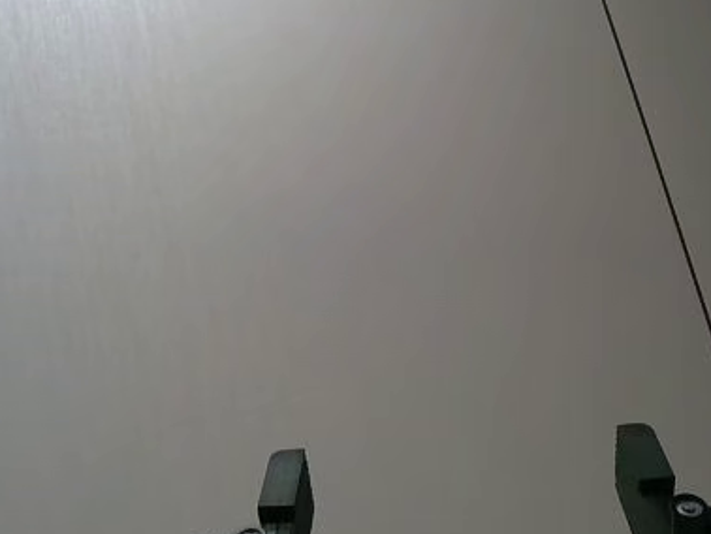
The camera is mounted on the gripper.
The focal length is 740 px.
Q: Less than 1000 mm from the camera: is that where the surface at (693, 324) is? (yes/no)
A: Yes
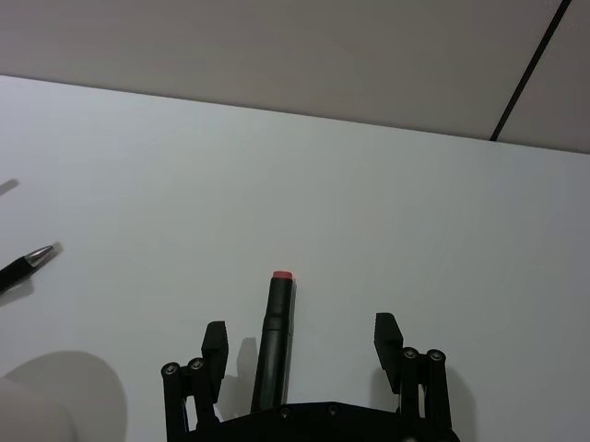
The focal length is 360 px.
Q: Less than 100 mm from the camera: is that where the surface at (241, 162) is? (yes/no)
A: No
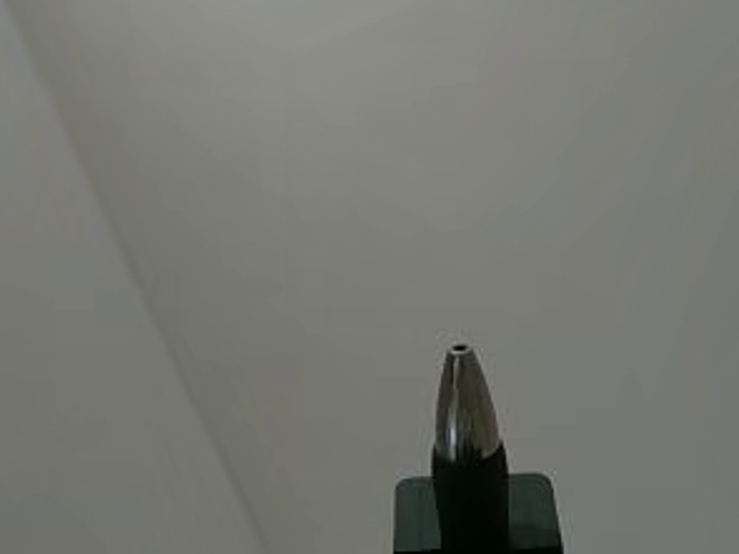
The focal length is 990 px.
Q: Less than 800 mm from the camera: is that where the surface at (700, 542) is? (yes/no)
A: Yes
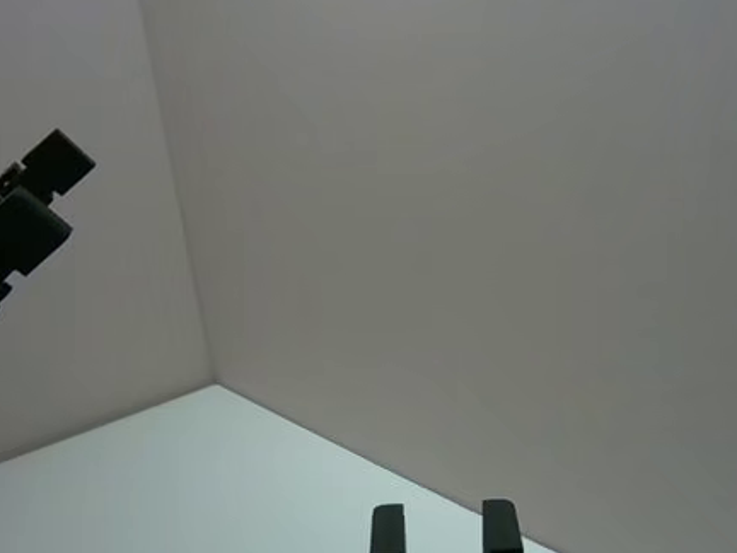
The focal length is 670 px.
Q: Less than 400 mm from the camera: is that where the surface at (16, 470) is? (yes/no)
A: No
